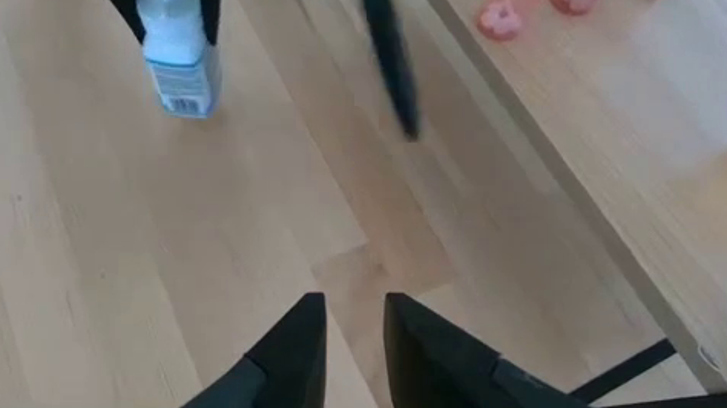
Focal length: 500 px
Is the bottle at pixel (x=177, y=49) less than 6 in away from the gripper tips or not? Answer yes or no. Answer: no
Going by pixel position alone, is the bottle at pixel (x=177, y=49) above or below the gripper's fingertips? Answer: above
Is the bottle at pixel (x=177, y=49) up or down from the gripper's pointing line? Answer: up
